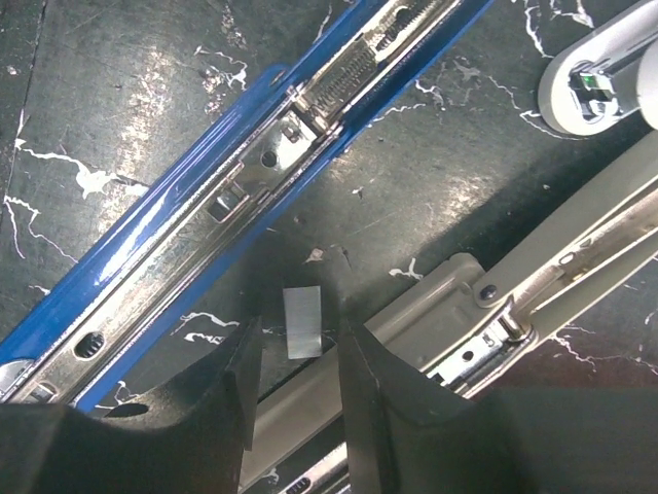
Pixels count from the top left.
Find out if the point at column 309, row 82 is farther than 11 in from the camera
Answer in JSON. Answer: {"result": false}
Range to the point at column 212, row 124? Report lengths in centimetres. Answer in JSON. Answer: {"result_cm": 13.3}
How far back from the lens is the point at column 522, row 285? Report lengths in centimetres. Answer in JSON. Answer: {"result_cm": 13.9}
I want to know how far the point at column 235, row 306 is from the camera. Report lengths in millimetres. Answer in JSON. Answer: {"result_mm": 151}
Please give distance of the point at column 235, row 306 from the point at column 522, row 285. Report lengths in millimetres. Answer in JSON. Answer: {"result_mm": 92}
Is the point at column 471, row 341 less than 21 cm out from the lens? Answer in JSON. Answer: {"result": true}
